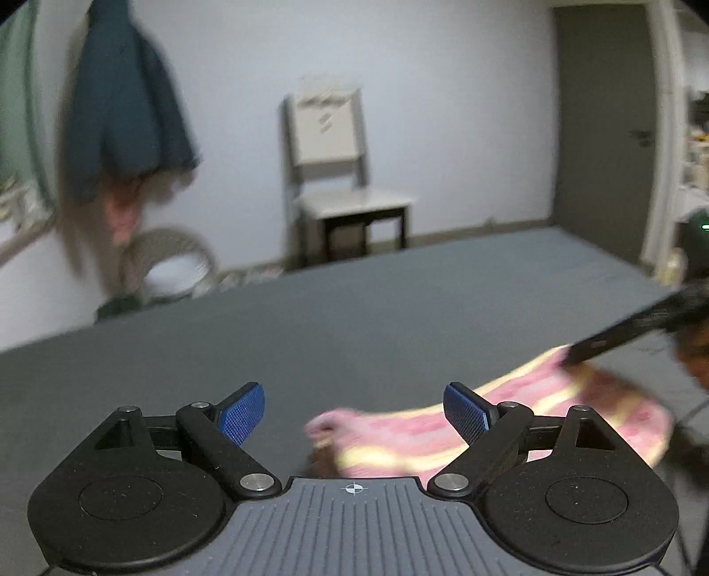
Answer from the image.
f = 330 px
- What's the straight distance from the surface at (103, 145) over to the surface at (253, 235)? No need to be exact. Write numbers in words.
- eighty-nine centimetres
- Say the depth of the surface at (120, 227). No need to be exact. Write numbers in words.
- one hundred centimetres
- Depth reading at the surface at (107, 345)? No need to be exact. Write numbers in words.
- thirty-eight centimetres
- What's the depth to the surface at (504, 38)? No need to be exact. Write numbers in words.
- one hundred forty centimetres
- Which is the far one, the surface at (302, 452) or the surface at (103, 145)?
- the surface at (103, 145)
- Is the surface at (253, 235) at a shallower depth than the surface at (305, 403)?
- no
